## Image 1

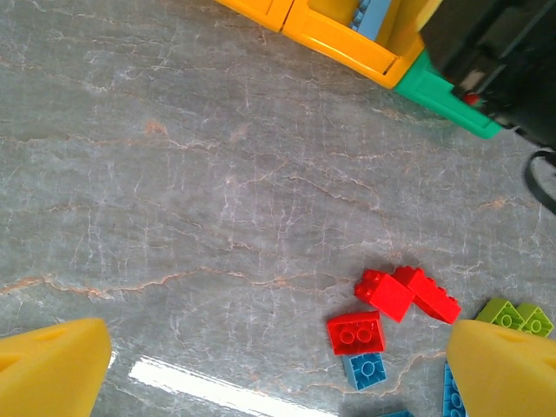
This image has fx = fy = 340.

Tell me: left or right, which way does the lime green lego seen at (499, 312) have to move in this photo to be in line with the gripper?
left
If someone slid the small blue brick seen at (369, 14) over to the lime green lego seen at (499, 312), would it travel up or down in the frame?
down
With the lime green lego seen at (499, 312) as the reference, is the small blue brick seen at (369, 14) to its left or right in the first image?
left
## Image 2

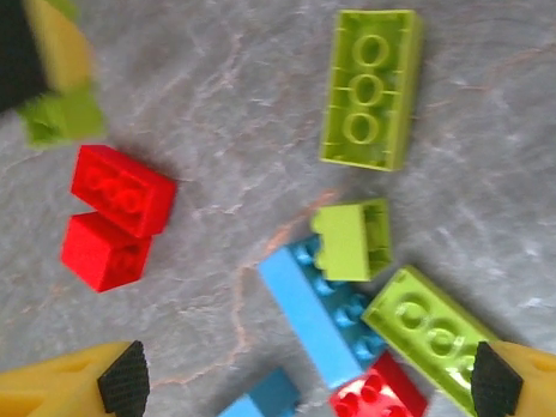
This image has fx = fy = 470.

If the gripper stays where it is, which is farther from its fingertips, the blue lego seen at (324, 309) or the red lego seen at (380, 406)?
the red lego
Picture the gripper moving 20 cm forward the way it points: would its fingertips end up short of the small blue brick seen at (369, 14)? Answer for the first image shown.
yep
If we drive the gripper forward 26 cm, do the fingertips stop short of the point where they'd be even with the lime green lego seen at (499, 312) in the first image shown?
nope
